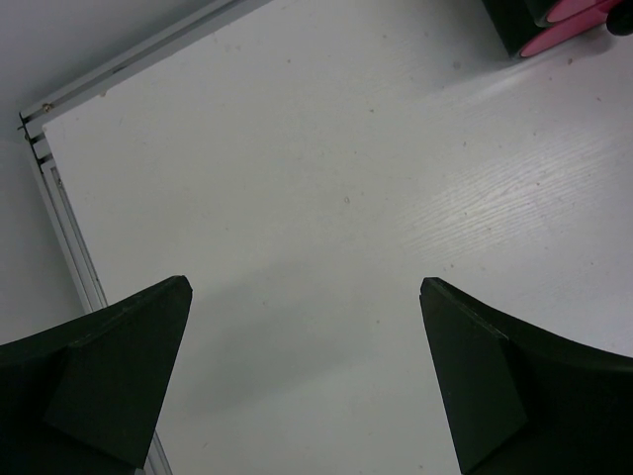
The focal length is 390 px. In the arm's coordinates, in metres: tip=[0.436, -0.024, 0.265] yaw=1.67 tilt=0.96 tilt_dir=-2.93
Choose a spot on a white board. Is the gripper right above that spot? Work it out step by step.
White board: at (330, 153)
Where the gripper would land: (353, 274)
Offset right in the image ≈ -0.022 m
Offset up in the image ≈ 0.129 m
Image right, in the arm's axes = (cos(yaw), sin(yaw)) = (cos(1.67), sin(1.67)) = (-0.099, 0.995)
Image up, in the arm's axes = (-sin(yaw), cos(yaw)) = (-0.995, -0.099)
Move = offset right · image right + offset up · image up = -0.022 · (-0.099, 0.995) + 0.129 · (-0.995, -0.099) = (-0.126, -0.035) m
New position = tip + move = (0.436, -0.024) + (-0.126, -0.035) = (0.310, -0.059) m
Distance to move = √((-0.126)² + (-0.035)²) = 0.131 m
Lined up (within 0.02 m)? 0.131 ≥ 0.02, so no
